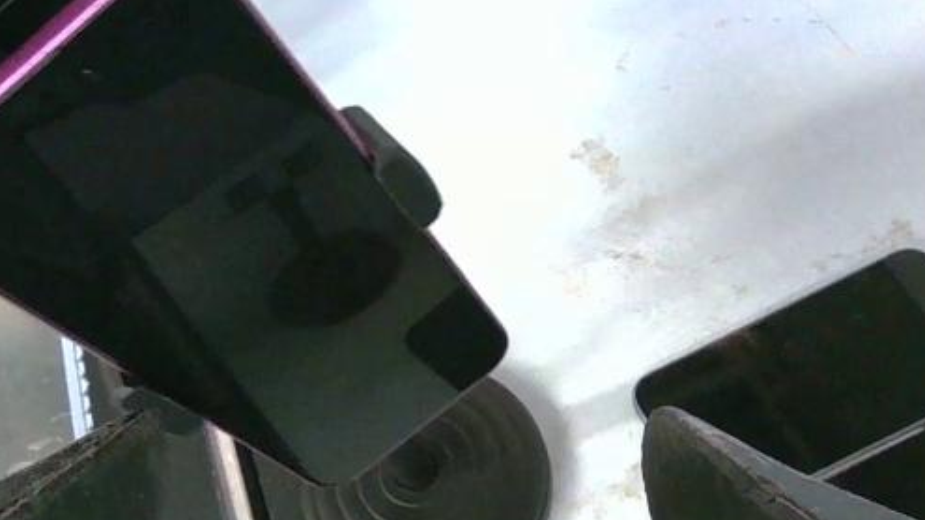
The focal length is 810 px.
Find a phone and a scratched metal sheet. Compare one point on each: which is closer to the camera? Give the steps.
Phone: pixel (142, 187), depth ~ 14.7 cm
Scratched metal sheet: pixel (737, 83), depth ~ 42.9 cm
Comparison: 14.7 < 42.9
Answer: phone
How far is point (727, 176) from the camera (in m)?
0.404
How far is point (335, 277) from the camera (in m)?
0.182
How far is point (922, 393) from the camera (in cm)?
32.7
